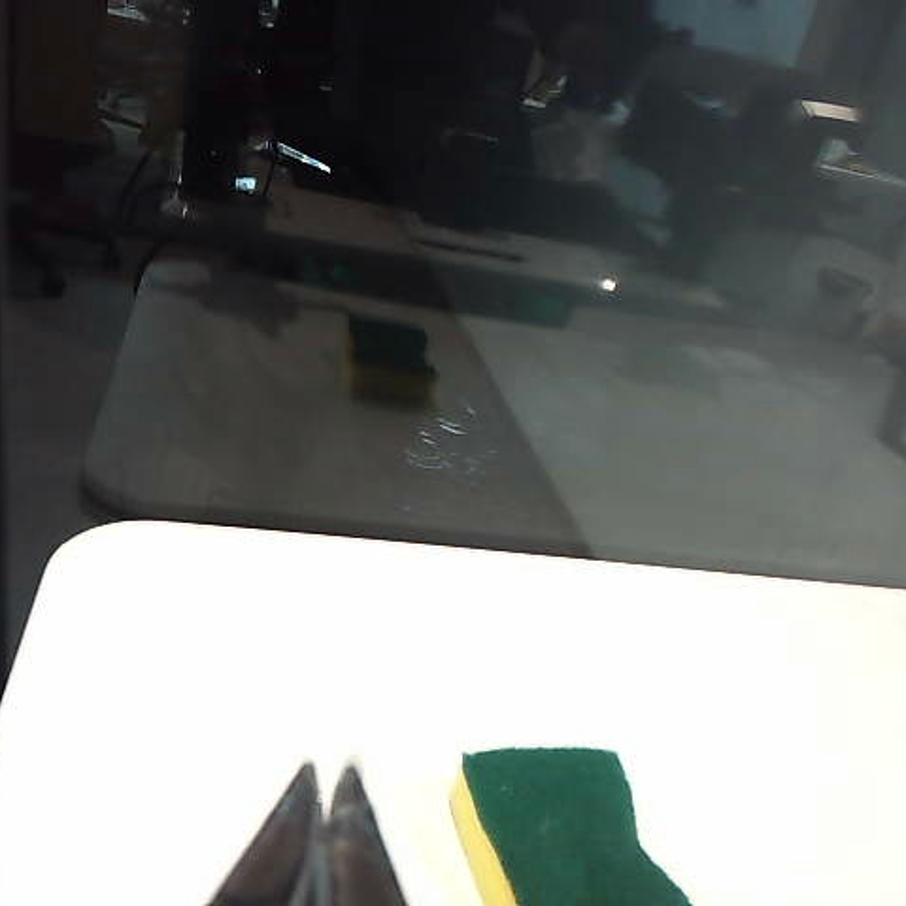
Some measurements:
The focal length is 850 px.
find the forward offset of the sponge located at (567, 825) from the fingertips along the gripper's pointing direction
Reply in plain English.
147 millimetres ahead.
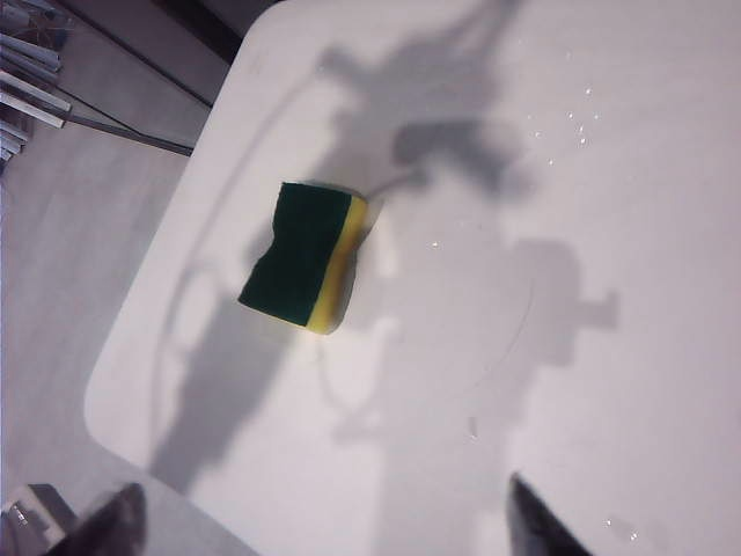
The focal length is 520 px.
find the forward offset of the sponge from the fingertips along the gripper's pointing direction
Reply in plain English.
276 millimetres ahead.
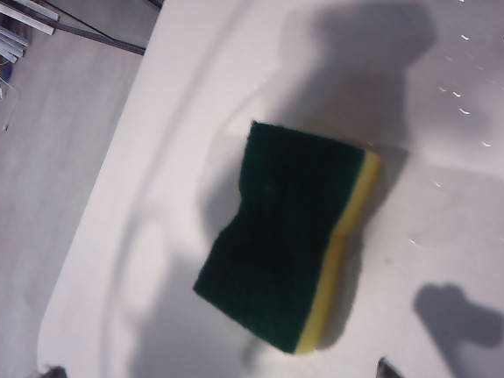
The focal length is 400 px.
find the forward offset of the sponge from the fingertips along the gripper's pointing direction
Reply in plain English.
103 millimetres ahead.
